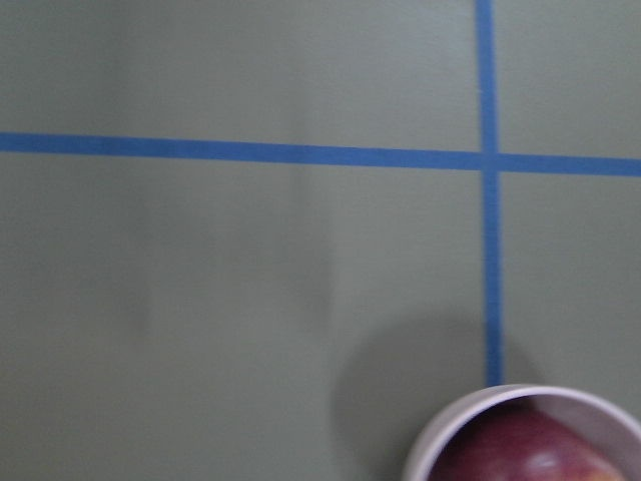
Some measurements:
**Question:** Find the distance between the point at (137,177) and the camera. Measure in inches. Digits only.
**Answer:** 9.5

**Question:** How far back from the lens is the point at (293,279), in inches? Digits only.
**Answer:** 9.6

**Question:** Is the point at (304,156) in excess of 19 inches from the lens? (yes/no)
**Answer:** no

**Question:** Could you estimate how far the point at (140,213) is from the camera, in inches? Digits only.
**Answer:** 9.4

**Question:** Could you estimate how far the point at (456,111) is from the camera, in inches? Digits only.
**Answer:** 10.0

